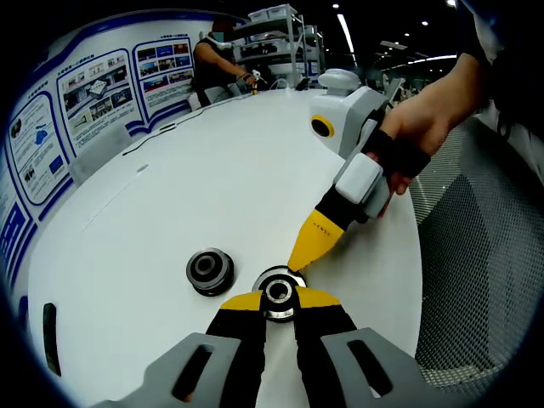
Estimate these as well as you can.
Distance (point [256, 201], point [163, 314]) (inches): 6.9
distance camera to point [187, 294] (inches): 5.6
Euclidean point [184, 323]–point [187, 294] (inches): 1.2
point [339, 127] to point [257, 267] dist (inches): 5.9
camera depth of point [257, 267] (inches): 6.4
point [256, 201] distance from viewpoint (inches): 9.2
point [163, 314] camera depth (inches): 4.9
